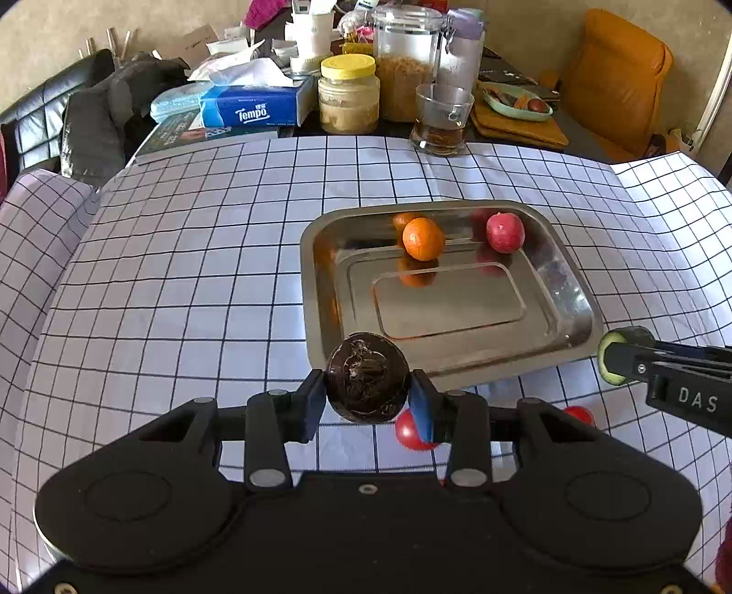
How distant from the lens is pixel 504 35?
108.9cm

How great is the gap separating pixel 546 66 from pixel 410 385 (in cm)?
173.4

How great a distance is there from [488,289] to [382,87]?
13.90 inches

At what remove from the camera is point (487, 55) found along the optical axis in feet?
2.812

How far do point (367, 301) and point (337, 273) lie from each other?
0.039 meters

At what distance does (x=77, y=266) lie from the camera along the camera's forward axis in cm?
31.5

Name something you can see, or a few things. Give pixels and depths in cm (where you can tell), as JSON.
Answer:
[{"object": "glass mug", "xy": [442, 119]}, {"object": "red tomato", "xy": [410, 432]}, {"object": "yellow-lidded jar", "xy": [349, 94], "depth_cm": 40.1}, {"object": "steel tray", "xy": [567, 293], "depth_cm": 29.0}, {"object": "tall glass jar", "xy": [407, 64]}, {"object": "dark brown round fruit", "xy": [367, 376], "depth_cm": 14.1}]

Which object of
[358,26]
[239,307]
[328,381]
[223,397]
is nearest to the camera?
[328,381]

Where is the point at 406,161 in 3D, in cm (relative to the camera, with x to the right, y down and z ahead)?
(4.8, -18.0, 42.2)

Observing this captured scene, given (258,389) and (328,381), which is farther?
(258,389)

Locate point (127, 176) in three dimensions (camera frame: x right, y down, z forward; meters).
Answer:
(-0.385, -0.195, 0.416)

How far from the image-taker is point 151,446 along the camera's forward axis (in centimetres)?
6.1

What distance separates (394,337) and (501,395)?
10.1 centimetres

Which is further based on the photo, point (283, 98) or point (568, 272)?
point (283, 98)

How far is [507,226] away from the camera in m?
0.310

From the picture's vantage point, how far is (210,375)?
25.4 centimetres

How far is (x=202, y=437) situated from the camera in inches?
2.77

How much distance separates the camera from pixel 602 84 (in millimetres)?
1033
